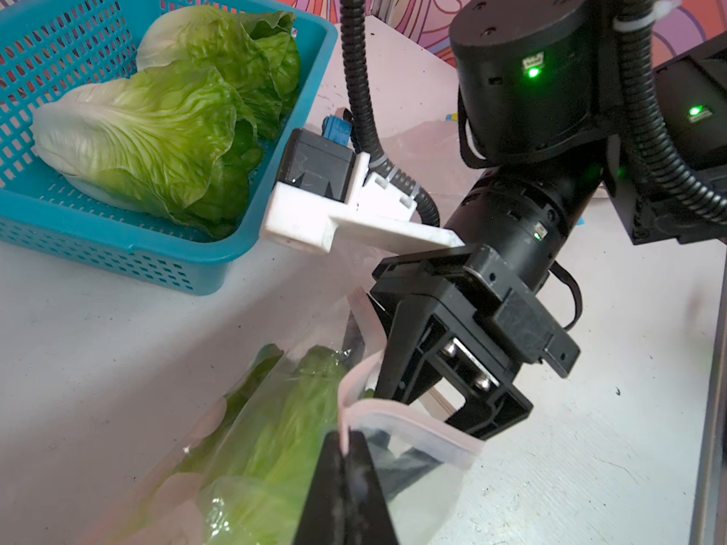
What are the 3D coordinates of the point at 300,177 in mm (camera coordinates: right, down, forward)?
(-26, -37, 146)

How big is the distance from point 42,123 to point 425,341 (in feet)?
1.110

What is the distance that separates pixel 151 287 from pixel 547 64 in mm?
302

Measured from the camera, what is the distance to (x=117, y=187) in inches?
10.81

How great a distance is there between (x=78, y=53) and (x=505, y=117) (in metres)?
0.416

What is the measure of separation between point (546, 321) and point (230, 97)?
26.9 centimetres

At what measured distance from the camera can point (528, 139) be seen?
17.0 cm

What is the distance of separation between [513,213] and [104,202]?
13.26 inches

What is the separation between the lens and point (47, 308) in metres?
0.263

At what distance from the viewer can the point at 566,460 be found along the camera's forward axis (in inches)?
12.52

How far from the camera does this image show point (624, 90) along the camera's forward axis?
0.443 ft

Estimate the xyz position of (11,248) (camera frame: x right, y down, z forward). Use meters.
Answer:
(-0.286, -0.018, 0.279)

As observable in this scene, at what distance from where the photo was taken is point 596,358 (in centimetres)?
38.4

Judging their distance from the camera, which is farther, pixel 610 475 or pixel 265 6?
pixel 265 6

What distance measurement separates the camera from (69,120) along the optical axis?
263mm

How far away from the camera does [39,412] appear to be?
0.230m

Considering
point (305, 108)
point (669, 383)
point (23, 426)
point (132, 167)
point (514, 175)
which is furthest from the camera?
point (669, 383)

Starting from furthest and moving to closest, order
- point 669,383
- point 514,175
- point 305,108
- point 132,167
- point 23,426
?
point 669,383
point 305,108
point 132,167
point 23,426
point 514,175

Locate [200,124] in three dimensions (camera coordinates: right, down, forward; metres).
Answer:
(-0.126, -0.107, 0.267)

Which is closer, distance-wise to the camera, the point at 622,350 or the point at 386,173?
the point at 386,173

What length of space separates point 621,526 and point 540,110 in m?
0.305

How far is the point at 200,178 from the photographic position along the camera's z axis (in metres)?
0.270

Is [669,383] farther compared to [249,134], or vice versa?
[669,383]
